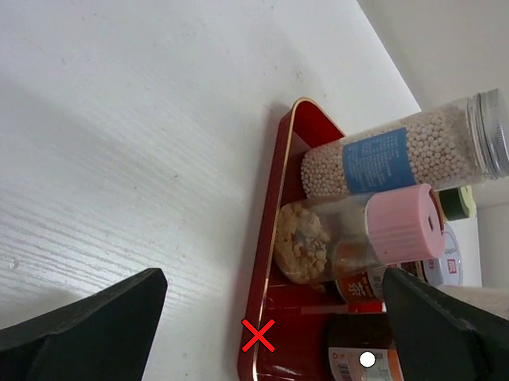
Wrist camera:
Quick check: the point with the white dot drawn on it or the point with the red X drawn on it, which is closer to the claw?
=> the point with the red X drawn on it
